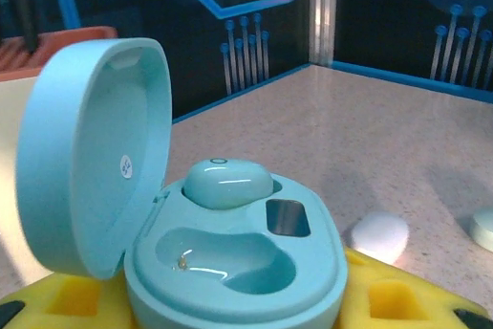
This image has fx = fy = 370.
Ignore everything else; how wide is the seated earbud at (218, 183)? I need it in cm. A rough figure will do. ~1 cm
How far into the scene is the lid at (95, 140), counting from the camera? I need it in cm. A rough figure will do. ~7 cm
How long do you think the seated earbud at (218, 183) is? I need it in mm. ~21 mm
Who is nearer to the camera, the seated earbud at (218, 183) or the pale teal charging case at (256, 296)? the pale teal charging case
